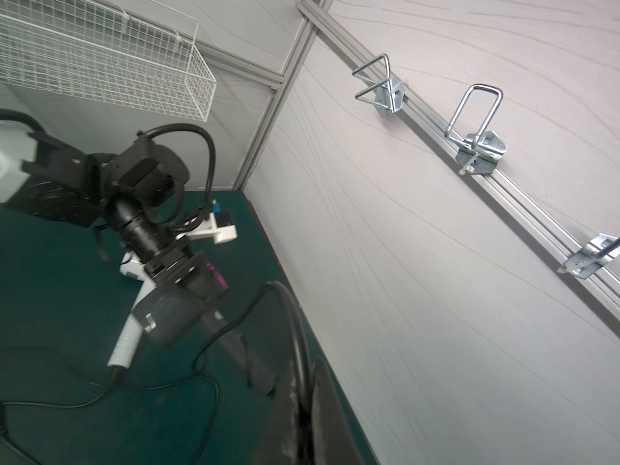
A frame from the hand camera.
What depth does the camera see the spot at (584,325) at? Roughly is fine.
15 inches

depth from camera for the spot at (567,210)
Roughly is fine.
15 inches

Need depth of the spot at (221,121) from the camera. Roughly is fine.
29 inches

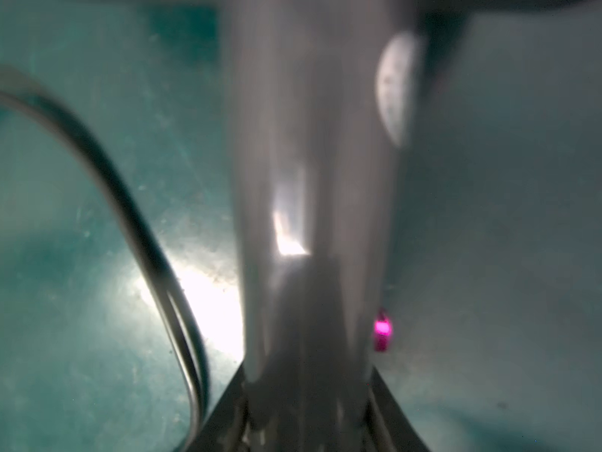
What depth does the camera see the spot at (140,280) at? Roughly is fine.
4 inches

depth from camera for the spot at (173,335)
Roughly is fine.
4 inches

Need depth of the spot at (528,103) from the camera. Roughly is fine.
3 inches

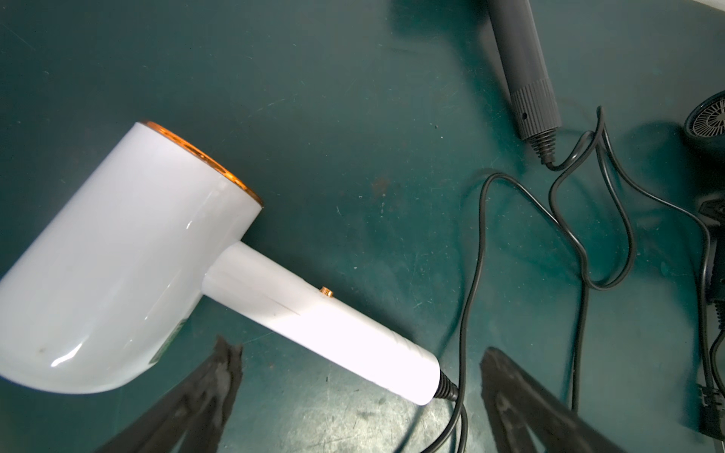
What depth does the camera see the spot at (526,199) at? Roughly is fine.
10 inches

depth from camera for the spot at (428,302)
Roughly is fine.
8 inches

Need depth of the white hair dryer seen at (130,259) from the camera. Roughly is fine.
4 inches

